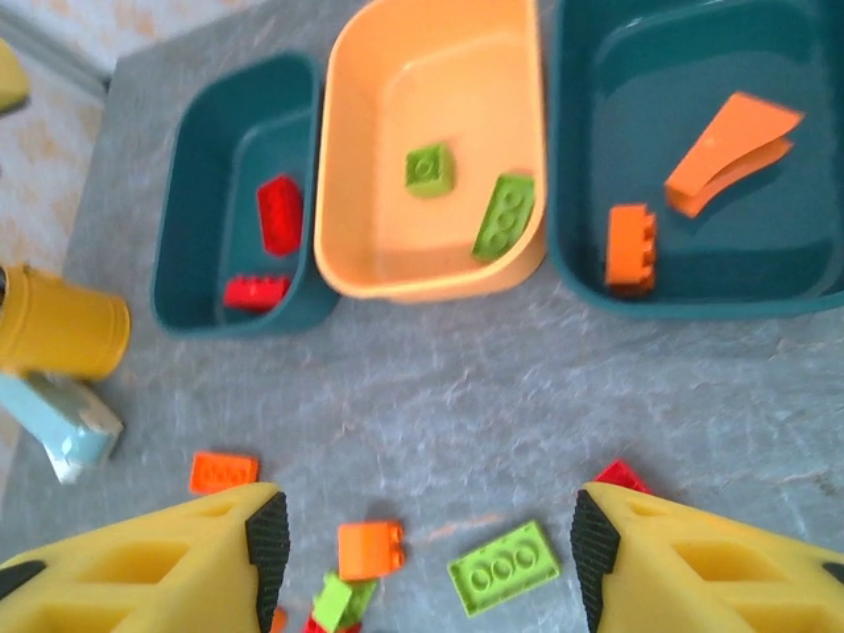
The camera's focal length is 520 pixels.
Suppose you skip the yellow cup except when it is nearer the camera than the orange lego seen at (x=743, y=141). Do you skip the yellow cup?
yes
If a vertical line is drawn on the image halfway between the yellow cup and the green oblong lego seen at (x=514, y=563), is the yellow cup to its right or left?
left
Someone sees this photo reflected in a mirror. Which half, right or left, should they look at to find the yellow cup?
right
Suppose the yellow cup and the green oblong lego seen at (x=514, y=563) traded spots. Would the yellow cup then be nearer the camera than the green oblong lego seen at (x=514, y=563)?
yes
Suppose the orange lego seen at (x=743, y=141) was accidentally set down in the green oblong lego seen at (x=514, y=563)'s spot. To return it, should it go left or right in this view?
right
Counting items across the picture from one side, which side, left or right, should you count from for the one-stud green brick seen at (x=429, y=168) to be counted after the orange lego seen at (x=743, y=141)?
right
